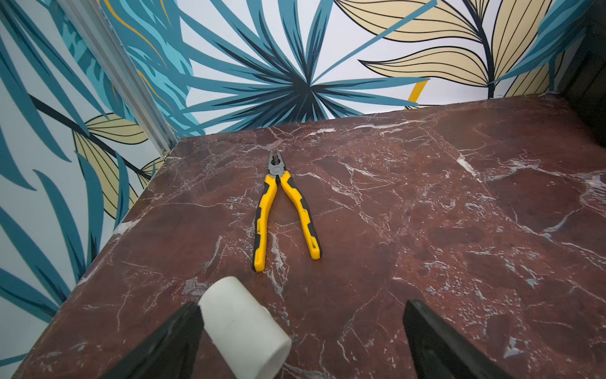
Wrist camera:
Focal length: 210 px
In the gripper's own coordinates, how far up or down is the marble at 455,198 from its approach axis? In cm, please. Down 3.2 centimetres
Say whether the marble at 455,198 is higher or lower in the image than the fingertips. Higher
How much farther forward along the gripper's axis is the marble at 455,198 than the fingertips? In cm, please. 15.2 centimetres
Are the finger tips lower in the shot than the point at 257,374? No
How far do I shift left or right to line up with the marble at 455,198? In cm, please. Right 17.8 centimetres
